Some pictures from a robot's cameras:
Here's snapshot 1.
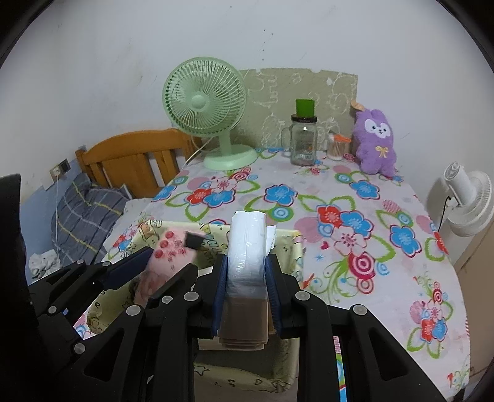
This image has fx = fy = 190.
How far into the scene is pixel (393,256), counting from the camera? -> ~0.248 metres
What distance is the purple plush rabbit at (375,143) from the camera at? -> ~0.423 metres
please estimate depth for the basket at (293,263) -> ~0.167 metres
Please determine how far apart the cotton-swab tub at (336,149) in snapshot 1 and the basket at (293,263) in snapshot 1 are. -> ~0.483 metres
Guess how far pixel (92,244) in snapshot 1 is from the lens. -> ~0.644 metres
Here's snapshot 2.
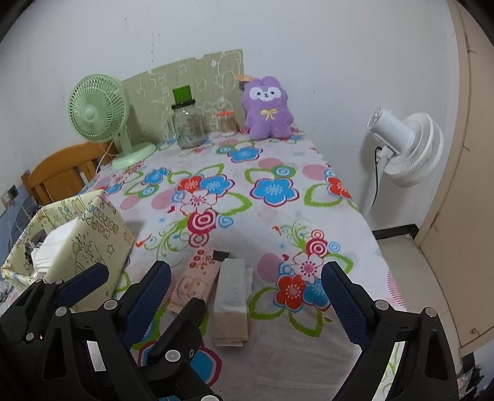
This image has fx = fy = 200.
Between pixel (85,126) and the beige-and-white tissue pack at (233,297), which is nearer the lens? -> the beige-and-white tissue pack at (233,297)
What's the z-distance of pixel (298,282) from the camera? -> ~0.190 metres
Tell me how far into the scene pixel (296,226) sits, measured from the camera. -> ~0.257 metres
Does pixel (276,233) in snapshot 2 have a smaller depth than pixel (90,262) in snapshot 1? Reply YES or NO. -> YES
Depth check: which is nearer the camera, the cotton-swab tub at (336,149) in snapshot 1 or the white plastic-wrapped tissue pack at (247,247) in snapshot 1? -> the white plastic-wrapped tissue pack
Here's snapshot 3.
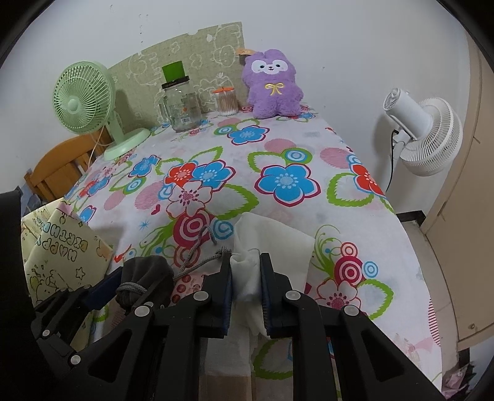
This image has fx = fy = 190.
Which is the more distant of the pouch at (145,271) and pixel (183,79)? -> pixel (183,79)
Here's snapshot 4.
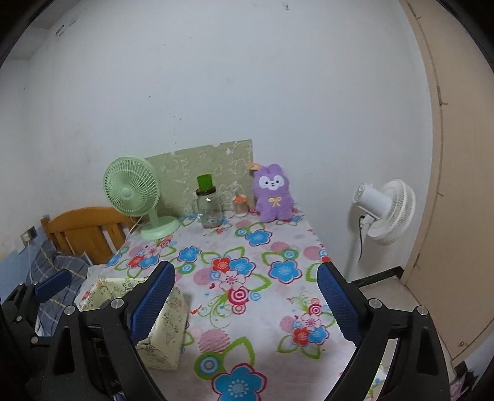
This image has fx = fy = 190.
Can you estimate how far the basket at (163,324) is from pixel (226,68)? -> ~0.800 metres
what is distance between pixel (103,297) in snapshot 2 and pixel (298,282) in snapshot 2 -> ~0.229 metres
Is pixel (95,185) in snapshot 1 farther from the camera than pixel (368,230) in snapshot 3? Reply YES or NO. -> YES
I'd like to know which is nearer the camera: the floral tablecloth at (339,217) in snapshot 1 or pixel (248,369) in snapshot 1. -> pixel (248,369) in snapshot 1
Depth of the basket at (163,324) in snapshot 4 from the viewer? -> ~0.236 metres
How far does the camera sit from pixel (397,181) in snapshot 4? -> ~0.598 metres
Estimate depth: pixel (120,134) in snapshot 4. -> ~0.654 metres
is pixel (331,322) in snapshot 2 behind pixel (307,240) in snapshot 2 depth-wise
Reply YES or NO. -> NO
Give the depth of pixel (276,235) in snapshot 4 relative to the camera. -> ~0.594 metres
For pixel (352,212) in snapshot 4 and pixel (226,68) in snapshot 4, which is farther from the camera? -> pixel (352,212) in snapshot 4
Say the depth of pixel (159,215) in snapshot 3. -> ~0.229 metres
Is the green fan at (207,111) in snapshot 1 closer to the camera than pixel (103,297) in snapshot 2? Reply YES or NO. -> NO
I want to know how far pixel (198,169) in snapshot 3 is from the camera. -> ~0.291 metres
